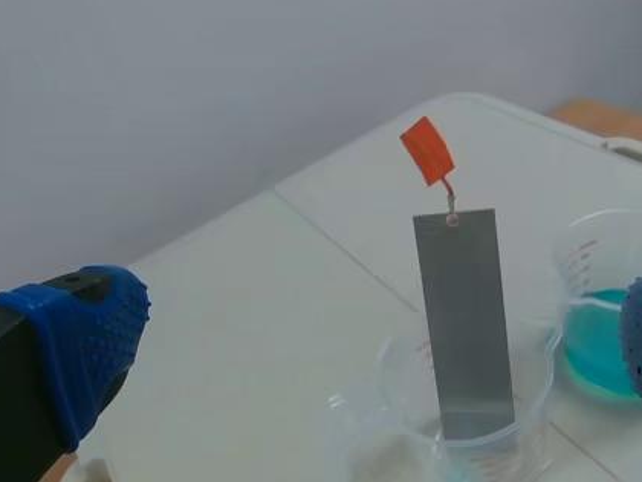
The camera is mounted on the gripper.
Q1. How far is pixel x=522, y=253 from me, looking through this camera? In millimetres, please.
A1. 486 mm

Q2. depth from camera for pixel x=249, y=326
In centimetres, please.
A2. 50.0 cm

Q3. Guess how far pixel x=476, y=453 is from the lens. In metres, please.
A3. 0.344 m

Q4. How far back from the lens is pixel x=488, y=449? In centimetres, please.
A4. 33.9 cm

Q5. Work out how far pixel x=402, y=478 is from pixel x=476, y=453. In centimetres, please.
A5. 4.9 cm

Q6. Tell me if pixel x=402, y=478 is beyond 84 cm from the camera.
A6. no

